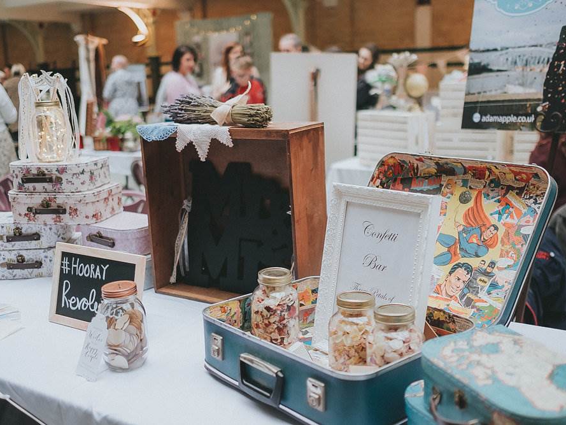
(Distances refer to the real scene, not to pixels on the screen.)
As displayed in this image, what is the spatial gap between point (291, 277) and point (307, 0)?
9.21 meters

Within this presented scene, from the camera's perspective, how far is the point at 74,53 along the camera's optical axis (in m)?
3.42

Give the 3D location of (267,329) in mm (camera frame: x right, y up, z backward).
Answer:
(-30, -218, -1075)

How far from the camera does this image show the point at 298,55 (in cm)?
392

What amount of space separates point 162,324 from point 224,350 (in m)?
0.37

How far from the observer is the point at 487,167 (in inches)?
45.7

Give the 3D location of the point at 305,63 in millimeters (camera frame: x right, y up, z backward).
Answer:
(153, 1021, -3930)

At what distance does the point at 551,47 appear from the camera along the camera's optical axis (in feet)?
4.62

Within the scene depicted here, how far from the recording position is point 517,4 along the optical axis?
1456mm

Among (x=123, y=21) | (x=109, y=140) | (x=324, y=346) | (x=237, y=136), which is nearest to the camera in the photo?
(x=324, y=346)

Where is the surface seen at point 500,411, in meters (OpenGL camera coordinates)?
(0.25, -0.22, -0.65)

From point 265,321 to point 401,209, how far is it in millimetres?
327

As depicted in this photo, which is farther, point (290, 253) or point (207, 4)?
point (207, 4)

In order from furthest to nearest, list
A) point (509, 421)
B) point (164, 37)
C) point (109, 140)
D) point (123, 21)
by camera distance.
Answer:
point (164, 37) > point (109, 140) > point (123, 21) > point (509, 421)

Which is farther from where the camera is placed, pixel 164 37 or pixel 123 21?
pixel 164 37

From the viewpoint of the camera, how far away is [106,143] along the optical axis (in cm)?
475

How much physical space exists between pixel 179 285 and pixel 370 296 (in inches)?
33.6

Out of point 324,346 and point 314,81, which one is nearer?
point 324,346

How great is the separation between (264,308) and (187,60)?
16.6 ft

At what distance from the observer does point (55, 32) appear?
3048mm

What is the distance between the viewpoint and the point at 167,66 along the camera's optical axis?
998 cm

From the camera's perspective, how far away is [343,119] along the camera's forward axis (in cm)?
398

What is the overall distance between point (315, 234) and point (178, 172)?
1.59 feet
